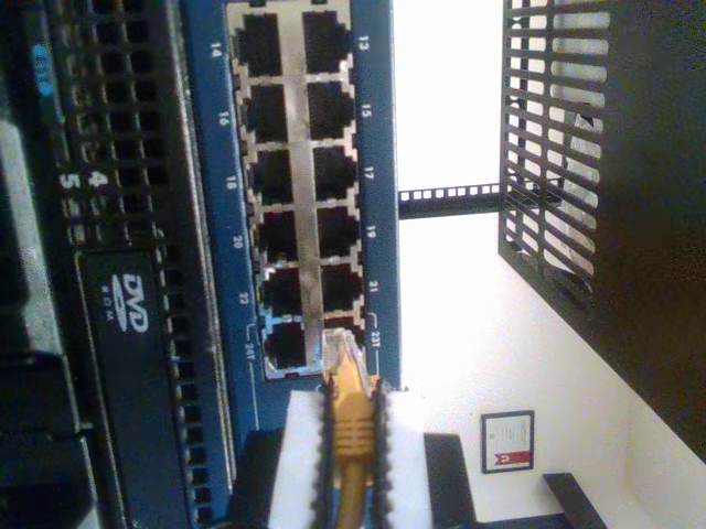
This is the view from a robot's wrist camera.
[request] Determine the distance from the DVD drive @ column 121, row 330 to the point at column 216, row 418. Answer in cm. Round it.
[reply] Roughly 3 centimetres in a straight line.
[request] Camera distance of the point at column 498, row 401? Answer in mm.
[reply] That's 2934 millimetres.
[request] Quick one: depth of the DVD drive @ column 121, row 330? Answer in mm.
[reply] 145 millimetres or so.
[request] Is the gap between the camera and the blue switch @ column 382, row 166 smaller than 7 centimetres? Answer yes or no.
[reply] no
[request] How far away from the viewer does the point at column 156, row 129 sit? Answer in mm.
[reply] Depth: 134 millimetres.
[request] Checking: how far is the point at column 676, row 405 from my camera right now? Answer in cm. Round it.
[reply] It's 33 centimetres away.
